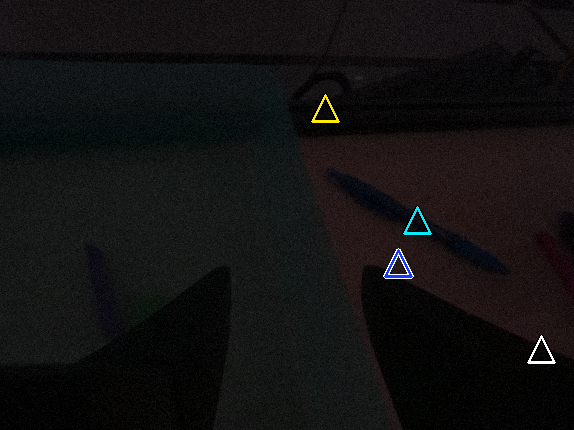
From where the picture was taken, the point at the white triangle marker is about 0.064 meters away.
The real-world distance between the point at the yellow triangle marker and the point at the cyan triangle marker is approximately 0.108 meters.
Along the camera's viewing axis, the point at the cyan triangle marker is 0.274 meters out.
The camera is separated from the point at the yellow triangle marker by 0.298 meters.
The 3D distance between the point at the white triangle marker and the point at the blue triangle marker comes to 0.199 meters.
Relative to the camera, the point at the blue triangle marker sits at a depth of 0.260 meters.
